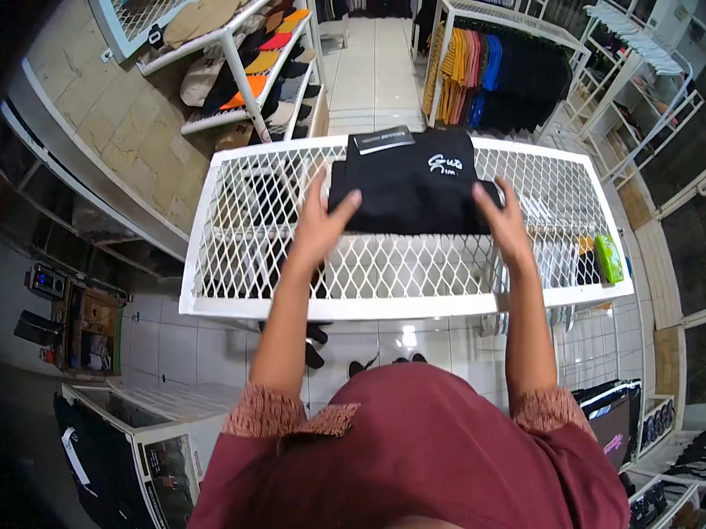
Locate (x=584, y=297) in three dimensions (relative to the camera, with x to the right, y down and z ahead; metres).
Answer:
(0.449, 0.068, 0.387)

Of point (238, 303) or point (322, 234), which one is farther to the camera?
point (238, 303)

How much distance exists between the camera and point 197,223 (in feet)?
1.715

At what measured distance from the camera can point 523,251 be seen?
331 mm

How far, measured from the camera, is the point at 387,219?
434 mm

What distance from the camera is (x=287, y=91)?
40.50 inches

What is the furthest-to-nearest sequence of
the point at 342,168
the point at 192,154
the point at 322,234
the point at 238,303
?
the point at 192,154 > the point at 342,168 > the point at 238,303 > the point at 322,234

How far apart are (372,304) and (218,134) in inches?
30.93

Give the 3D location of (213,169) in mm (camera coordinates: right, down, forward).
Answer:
(-342, -224, 566)

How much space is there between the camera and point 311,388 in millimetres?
1372

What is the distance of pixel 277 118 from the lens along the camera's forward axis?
94.2cm

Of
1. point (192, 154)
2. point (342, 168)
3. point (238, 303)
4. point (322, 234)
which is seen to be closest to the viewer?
point (322, 234)

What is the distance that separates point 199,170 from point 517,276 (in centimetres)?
95.2

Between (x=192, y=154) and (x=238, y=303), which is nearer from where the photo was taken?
(x=238, y=303)

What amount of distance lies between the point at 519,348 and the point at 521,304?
7.0 centimetres

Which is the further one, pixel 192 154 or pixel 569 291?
pixel 192 154

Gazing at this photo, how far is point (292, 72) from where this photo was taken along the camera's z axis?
3.560 ft

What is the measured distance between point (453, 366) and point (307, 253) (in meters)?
1.310

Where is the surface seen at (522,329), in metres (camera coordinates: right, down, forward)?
(0.249, 0.099, 0.340)

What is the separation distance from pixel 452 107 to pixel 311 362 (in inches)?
69.53

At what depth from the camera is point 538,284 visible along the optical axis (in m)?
0.324

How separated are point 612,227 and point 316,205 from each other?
0.665 meters

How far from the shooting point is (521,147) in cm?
51.0
